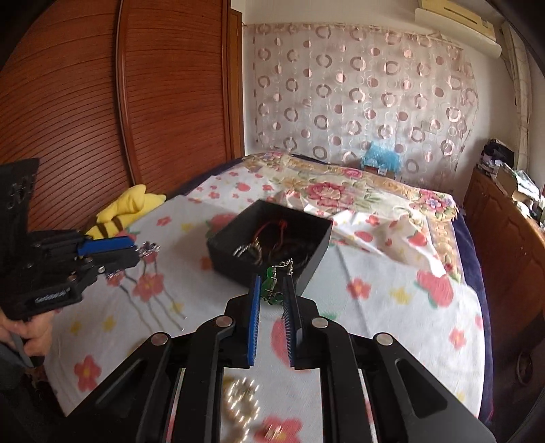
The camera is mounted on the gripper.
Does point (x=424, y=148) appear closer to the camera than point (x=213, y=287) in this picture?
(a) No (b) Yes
(a) No
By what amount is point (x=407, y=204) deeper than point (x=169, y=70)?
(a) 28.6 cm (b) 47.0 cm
(a) 28.6 cm
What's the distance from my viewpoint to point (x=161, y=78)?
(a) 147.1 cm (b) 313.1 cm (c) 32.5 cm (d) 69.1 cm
(d) 69.1 cm
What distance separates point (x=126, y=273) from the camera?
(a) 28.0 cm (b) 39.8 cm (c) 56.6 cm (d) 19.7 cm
(a) 28.0 cm
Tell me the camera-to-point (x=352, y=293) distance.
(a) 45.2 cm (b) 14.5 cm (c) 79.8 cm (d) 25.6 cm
(d) 25.6 cm
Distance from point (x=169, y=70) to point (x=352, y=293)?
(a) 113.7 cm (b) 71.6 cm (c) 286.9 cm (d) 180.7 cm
(a) 113.7 cm
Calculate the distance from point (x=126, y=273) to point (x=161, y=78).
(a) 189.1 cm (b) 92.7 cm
(b) 92.7 cm
